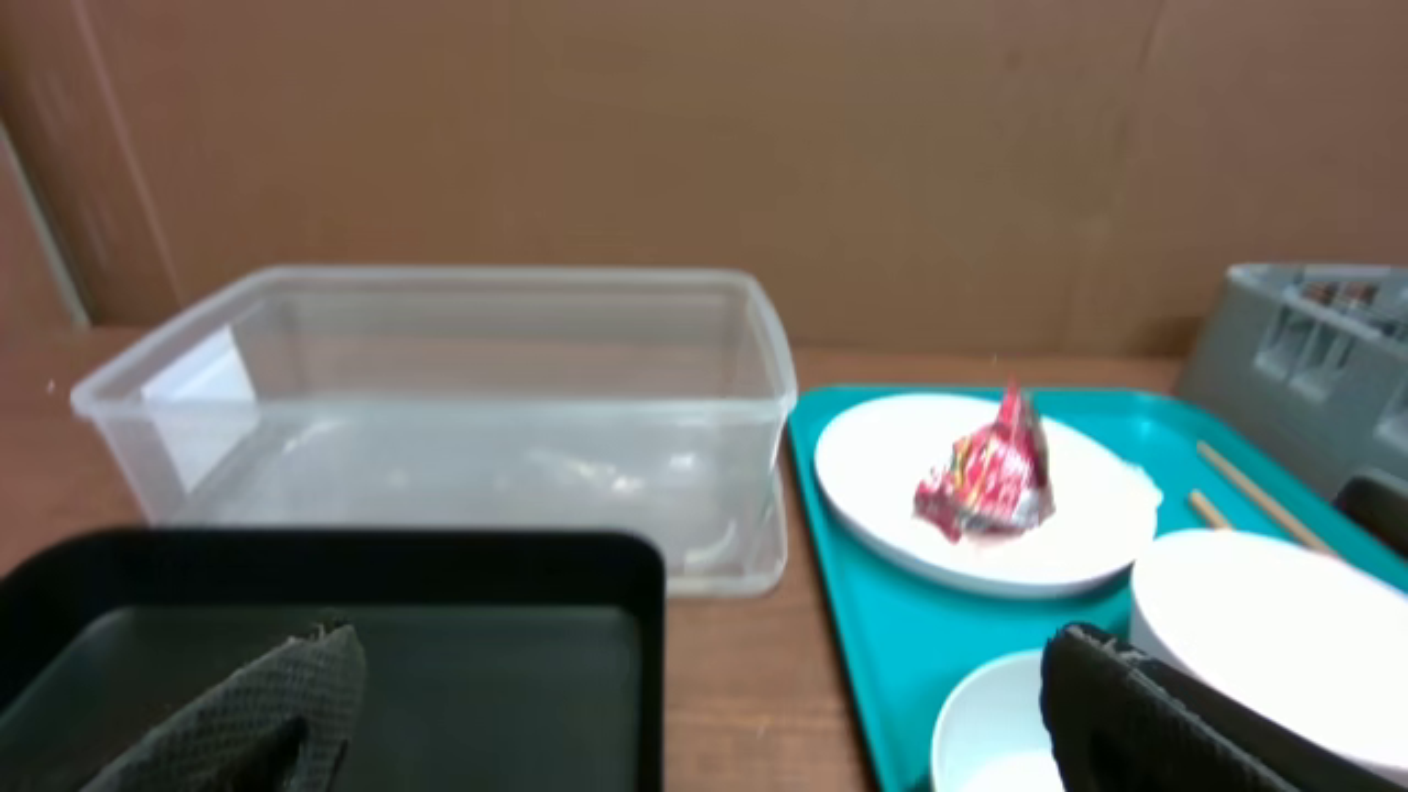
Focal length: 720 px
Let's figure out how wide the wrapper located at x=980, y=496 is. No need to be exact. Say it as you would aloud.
six centimetres
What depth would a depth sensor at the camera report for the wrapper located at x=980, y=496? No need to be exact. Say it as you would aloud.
thirty-six centimetres
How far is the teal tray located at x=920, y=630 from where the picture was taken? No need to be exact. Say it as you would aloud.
thirty-three centimetres
